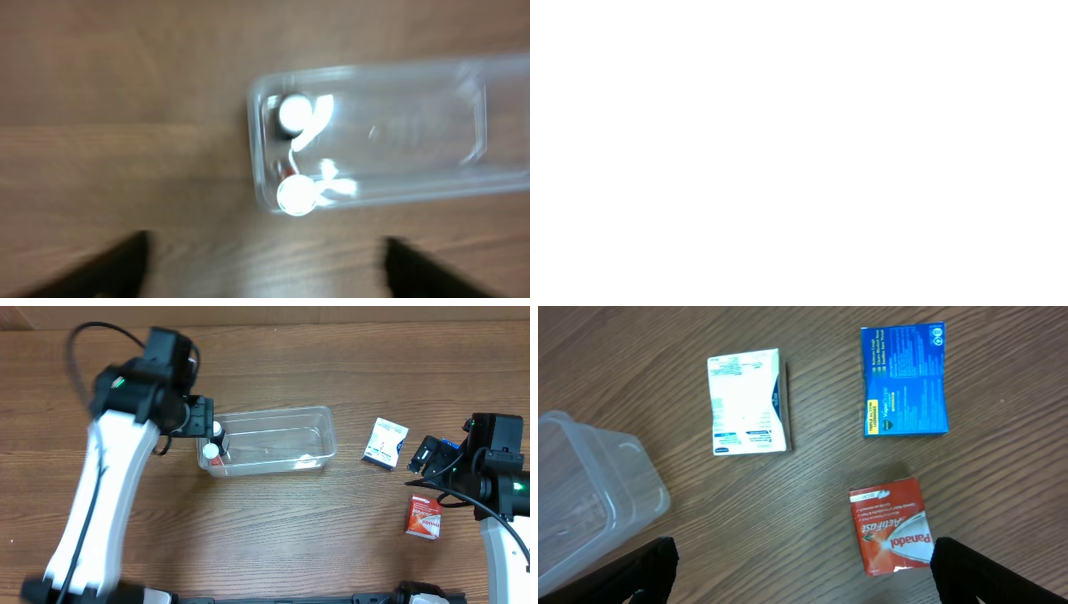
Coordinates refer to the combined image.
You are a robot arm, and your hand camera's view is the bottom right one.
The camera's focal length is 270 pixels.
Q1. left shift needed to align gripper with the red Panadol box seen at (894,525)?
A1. No.

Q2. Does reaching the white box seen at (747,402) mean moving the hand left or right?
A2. Left.

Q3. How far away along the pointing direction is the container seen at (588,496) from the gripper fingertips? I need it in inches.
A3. 8.9 inches.

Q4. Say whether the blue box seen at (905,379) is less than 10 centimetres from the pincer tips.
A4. No.

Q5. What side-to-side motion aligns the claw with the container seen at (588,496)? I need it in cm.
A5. 28.6 centimetres to the left.

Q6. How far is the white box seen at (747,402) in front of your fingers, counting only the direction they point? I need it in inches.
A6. 8.4 inches.

